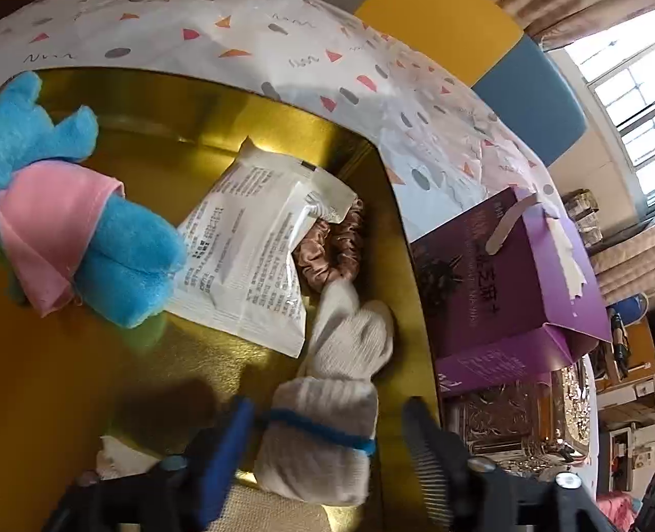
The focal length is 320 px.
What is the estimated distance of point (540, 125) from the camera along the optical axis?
75.5 cm

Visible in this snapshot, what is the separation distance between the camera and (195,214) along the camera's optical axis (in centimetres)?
15.0

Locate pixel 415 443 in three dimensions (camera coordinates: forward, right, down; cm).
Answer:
(9.1, 3.0, 5.9)

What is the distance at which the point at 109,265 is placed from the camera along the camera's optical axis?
107 mm

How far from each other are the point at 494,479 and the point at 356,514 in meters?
0.120

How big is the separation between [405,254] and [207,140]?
15.8cm

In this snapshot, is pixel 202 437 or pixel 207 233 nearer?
pixel 202 437

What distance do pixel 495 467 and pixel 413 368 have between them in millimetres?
94

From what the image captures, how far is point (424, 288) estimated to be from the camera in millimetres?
194

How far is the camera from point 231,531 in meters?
0.084

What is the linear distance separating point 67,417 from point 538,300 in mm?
220

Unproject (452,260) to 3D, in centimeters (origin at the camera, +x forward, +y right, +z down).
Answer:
(18.3, 7.6, -0.5)

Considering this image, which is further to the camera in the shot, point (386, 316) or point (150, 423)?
point (386, 316)

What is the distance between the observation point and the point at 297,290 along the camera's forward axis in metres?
0.145

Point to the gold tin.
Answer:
(20,396)

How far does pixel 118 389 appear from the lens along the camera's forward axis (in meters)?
0.112

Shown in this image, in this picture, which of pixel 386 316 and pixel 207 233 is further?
pixel 386 316

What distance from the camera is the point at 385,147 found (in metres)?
0.352
